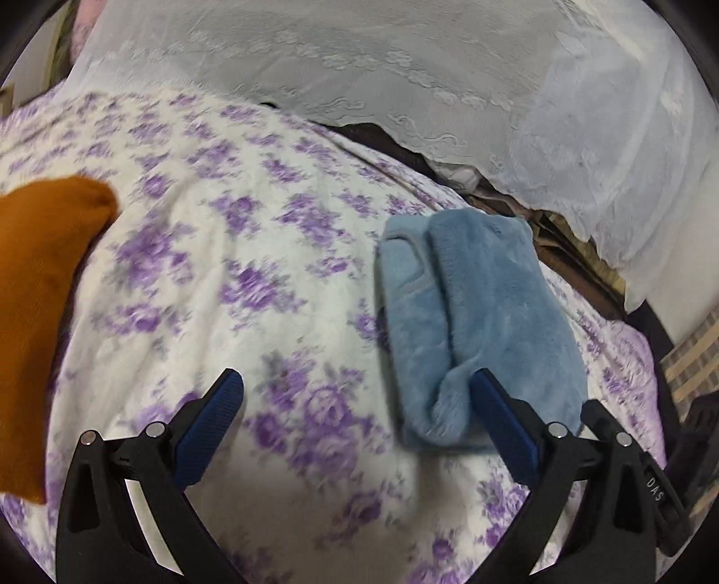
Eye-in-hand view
[INFO] distance from camera to the fluffy blue garment at pixel x=477, y=315: 14.7 centimeters
[INFO] measured depth of the purple-flowered bedspread at pixel x=234, y=270: 17.1 centimeters
[INFO] viewer distance to the spot at pixel x=502, y=153: 45.3 centimeters
